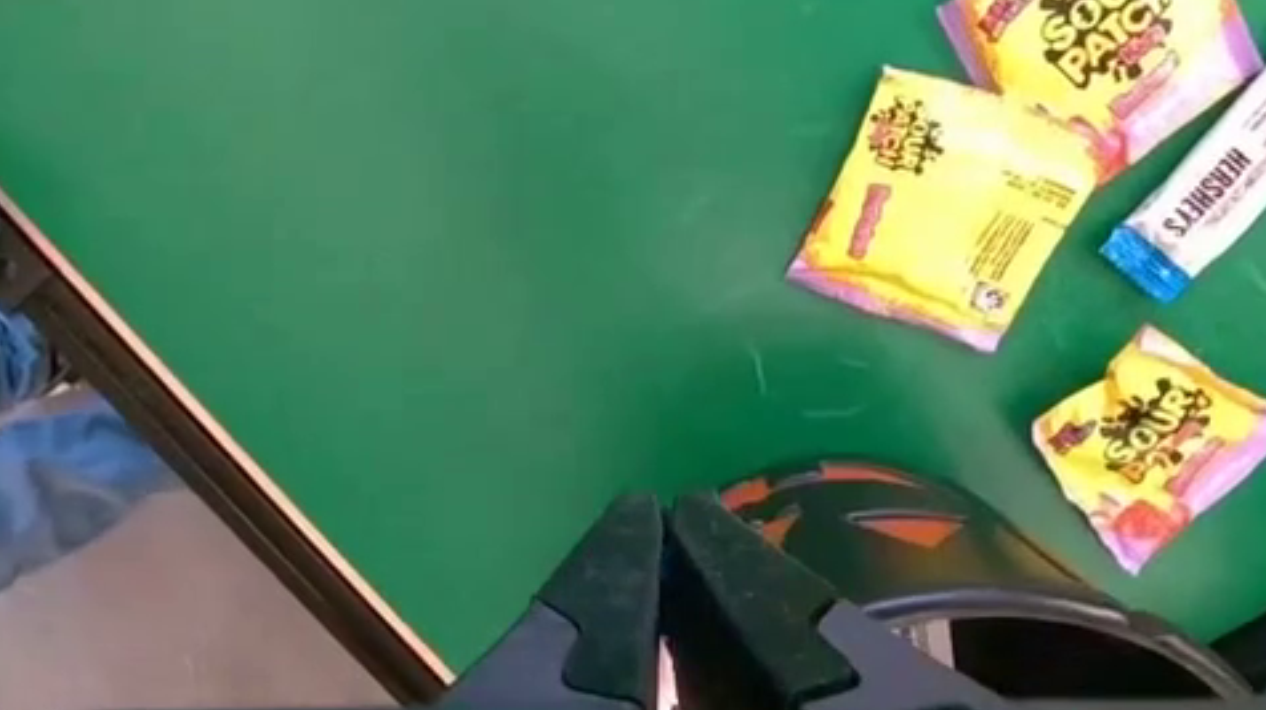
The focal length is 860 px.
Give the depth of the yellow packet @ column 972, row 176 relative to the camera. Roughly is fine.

28 centimetres

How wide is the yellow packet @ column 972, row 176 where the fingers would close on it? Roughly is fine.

8 centimetres

